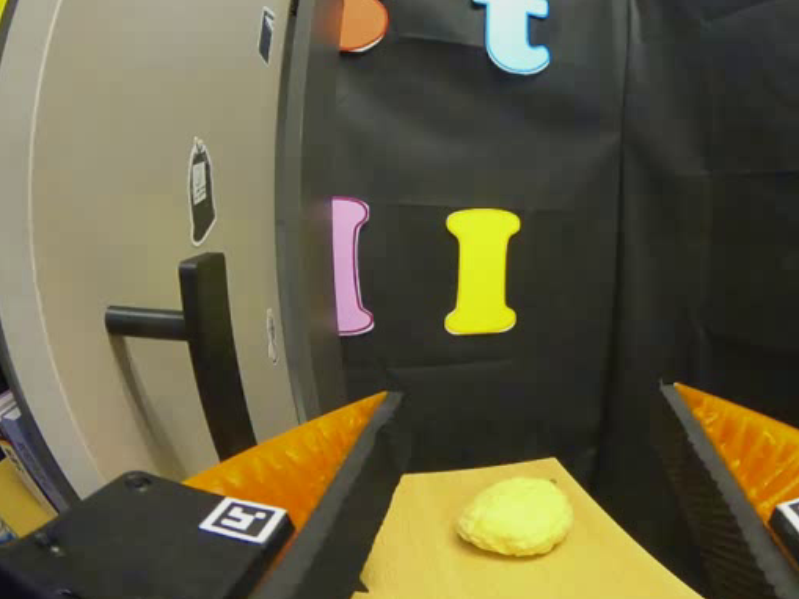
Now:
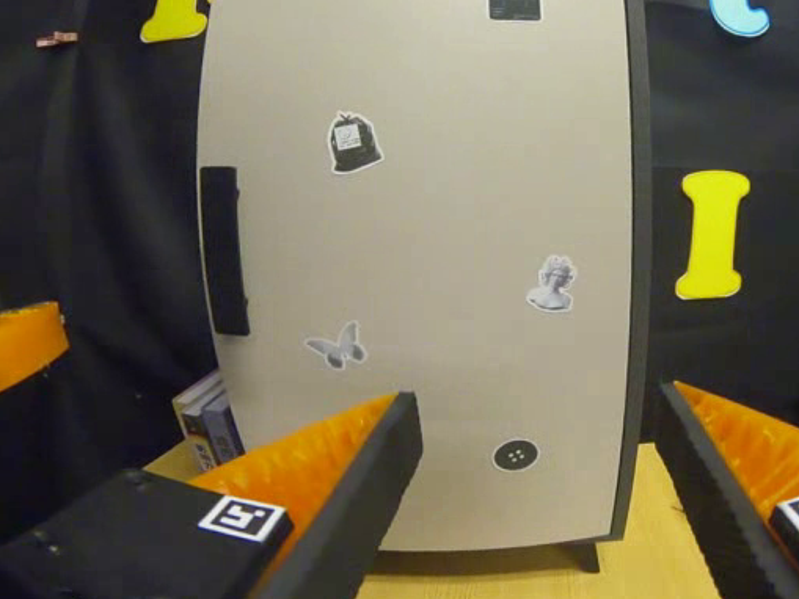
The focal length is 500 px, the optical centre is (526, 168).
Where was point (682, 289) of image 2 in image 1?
[451, 324]
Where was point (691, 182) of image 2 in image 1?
[456, 220]
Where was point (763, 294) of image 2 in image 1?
[538, 329]
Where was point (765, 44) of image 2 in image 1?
[544, 82]
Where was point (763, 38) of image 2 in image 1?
[542, 75]
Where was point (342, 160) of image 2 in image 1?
moved
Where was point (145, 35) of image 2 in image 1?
out of view
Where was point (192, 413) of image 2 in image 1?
out of view
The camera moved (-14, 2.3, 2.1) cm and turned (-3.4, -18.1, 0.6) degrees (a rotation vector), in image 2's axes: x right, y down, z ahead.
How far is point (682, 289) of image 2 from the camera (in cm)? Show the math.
Same point in image 1: (451, 324)
Lens distortion: too large to triangulate
Estimated depth ~ 87.2 cm
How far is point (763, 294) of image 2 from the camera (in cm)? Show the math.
Same point in image 1: (538, 329)
Lens distortion: too large to triangulate
Estimated depth ~ 87.7 cm
